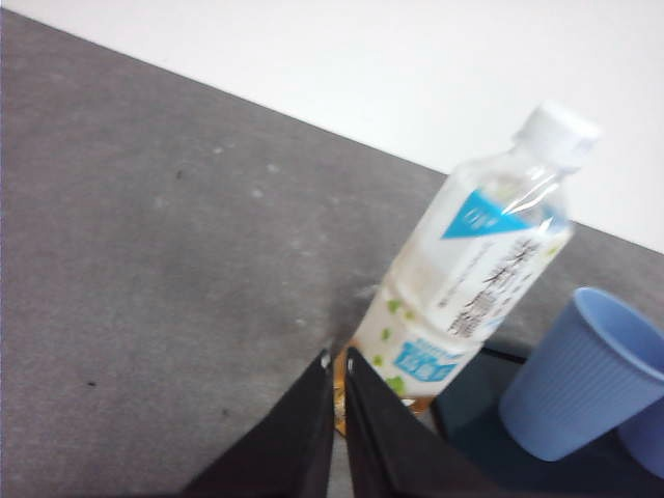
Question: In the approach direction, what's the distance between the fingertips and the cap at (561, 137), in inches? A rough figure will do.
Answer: 4 in ahead.

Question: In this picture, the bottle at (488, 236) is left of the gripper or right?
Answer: Going by the photo, right.

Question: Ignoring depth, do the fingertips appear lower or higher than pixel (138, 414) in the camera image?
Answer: The fingertips are higher in the camera image.

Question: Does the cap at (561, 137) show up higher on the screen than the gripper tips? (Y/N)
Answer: Y.

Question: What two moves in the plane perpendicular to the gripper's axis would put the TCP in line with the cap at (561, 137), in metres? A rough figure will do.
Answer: It's 0.09 m right and 0.05 m up.

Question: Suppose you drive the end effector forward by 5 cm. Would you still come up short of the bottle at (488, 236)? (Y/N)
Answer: Y

